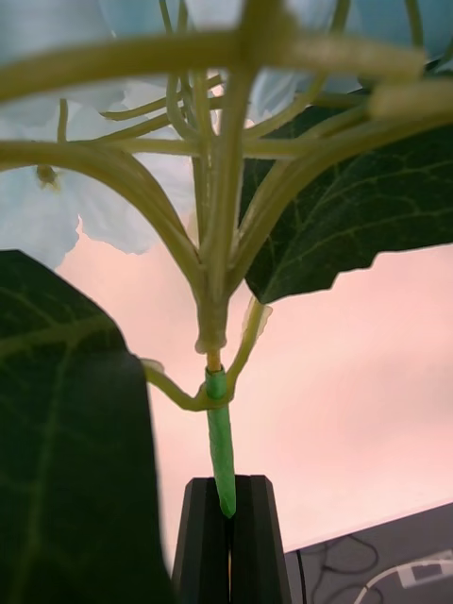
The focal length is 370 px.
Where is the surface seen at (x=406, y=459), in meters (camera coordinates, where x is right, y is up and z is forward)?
(0.114, -0.096, 0.227)

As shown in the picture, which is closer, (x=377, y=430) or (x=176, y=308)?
(x=176, y=308)

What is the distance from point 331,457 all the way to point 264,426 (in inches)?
1.93

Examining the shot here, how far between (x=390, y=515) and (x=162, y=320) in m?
0.205

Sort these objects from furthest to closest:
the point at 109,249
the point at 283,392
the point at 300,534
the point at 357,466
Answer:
the point at 300,534 > the point at 357,466 > the point at 283,392 > the point at 109,249

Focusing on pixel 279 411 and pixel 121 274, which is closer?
pixel 121 274

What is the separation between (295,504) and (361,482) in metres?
0.045

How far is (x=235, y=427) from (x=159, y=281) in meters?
0.097

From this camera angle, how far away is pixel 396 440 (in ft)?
0.724

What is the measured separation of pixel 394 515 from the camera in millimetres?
247

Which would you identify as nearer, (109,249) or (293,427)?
(109,249)

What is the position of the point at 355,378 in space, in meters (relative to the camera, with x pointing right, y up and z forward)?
(0.073, -0.042, 0.203)

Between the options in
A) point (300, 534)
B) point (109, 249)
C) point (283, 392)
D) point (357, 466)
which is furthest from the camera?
point (300, 534)

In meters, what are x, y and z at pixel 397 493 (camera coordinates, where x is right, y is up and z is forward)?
(0.114, -0.123, 0.238)

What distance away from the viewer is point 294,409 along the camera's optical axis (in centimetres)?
21.0

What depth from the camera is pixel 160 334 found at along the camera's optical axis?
19.0 centimetres

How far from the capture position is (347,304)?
0.610 feet

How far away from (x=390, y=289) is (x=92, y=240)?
0.475 feet

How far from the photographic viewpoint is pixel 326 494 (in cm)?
23.6

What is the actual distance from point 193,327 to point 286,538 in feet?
0.564

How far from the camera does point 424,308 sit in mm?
188

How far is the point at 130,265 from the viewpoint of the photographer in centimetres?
17.6

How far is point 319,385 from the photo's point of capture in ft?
0.671
